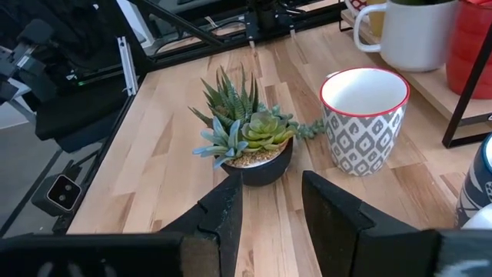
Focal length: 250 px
### Using the camera axes x right, y down, z forward, what are the x, y, z coordinates of the small potted succulent in cm?
0.0, -0.1, 28.4

### quick one: x, y, z of the plant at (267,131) from the camera in cm? axes x right, y down, z forward.
1.9, -0.8, 28.5

